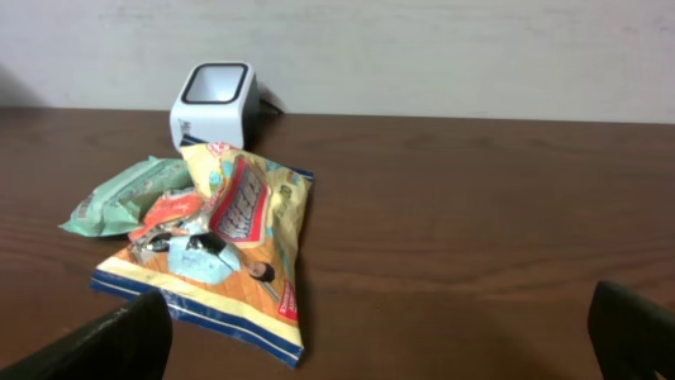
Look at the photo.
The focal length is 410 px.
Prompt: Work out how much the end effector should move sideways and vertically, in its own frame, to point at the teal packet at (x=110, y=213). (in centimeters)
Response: Left by 22.5 centimeters, down by 10.3 centimeters.

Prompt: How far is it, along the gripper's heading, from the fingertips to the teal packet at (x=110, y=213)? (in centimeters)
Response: 23.0 centimeters.

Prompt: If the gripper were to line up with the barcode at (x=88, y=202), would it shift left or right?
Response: Left.

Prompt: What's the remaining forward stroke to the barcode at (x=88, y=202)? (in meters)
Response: 0.243 meters.

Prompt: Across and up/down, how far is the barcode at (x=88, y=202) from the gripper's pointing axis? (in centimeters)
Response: Left by 25.2 centimeters, down by 9.9 centimeters.

